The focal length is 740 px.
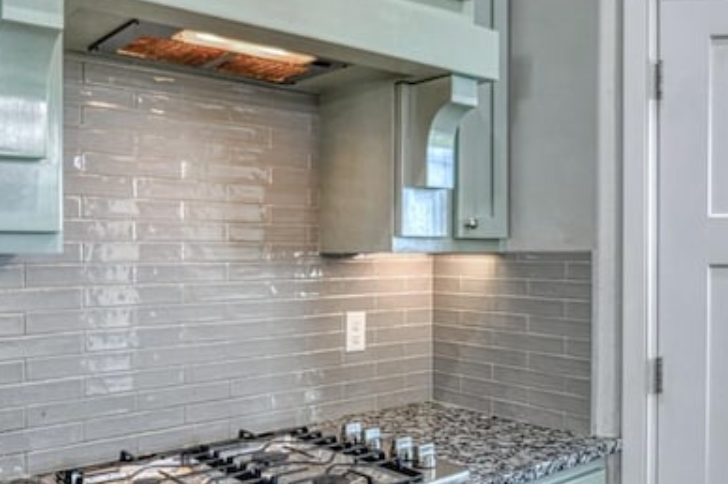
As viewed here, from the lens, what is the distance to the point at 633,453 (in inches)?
79.5

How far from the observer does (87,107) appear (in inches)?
65.8

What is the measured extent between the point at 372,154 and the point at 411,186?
145 millimetres

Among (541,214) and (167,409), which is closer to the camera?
(167,409)

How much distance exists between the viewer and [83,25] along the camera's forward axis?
1448mm

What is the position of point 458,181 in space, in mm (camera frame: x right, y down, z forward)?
(262, -169, 2064)

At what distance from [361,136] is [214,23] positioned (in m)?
0.68

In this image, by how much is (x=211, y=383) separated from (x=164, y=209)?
0.47m

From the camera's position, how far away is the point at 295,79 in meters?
1.94

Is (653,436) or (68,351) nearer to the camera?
(68,351)

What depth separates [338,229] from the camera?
2074mm

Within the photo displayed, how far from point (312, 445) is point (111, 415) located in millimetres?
501

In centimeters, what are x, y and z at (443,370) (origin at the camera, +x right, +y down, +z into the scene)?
(26, 42, 241)

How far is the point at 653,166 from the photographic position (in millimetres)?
2023

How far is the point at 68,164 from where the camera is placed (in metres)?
1.65

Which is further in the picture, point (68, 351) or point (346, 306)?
point (346, 306)

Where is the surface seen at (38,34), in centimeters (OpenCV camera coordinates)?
(-55, -35, 122)

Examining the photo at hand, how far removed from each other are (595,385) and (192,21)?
55.7 inches

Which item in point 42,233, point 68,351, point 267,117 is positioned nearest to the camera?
point 42,233

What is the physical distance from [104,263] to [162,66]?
1.63 ft

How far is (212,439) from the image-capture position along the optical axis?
1.89m

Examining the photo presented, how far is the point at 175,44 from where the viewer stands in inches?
62.9

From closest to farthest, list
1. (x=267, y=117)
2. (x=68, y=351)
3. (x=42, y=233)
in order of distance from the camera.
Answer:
1. (x=42, y=233)
2. (x=68, y=351)
3. (x=267, y=117)
